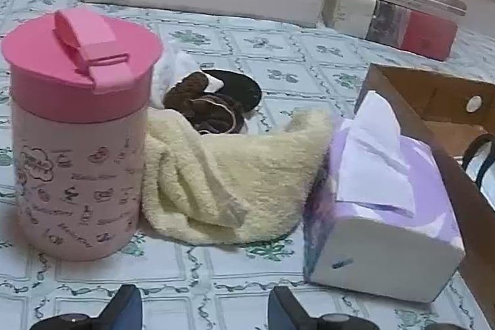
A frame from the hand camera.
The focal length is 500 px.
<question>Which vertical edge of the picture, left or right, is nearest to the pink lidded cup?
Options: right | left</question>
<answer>left</answer>
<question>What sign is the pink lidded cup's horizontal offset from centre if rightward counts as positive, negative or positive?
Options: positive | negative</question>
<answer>negative</answer>
